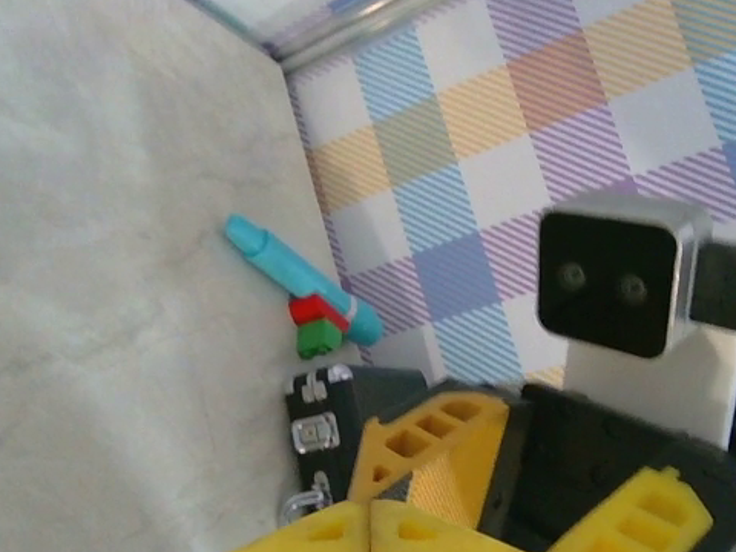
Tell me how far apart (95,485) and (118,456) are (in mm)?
23

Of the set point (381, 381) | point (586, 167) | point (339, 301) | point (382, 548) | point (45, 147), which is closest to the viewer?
point (382, 548)

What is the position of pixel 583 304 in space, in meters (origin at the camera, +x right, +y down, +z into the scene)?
(0.063, 0.008, 0.176)

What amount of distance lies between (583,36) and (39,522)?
68.3 centimetres

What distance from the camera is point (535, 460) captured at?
0.186m

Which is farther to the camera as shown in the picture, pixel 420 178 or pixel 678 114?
pixel 420 178

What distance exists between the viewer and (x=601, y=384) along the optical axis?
18.8 cm

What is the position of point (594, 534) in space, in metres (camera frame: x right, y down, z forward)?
(0.048, 0.054, 0.123)

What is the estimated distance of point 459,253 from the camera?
28.70 inches

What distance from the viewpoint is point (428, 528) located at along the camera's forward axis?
78 millimetres

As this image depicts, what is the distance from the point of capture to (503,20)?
71.4 cm

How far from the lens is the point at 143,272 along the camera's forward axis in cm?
41.6

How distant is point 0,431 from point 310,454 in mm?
252

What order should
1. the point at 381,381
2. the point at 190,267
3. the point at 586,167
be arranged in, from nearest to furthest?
the point at 190,267, the point at 381,381, the point at 586,167

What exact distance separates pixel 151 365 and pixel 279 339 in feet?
0.555

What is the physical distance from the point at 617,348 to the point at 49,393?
0.939 feet

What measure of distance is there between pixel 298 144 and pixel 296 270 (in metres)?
0.231

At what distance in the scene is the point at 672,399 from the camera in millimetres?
176

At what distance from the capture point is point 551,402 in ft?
0.603

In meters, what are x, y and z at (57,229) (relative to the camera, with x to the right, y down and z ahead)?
(-0.186, -0.028, 0.359)

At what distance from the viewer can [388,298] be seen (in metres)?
0.760

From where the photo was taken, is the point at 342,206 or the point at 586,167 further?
the point at 342,206

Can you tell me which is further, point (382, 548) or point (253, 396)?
point (253, 396)
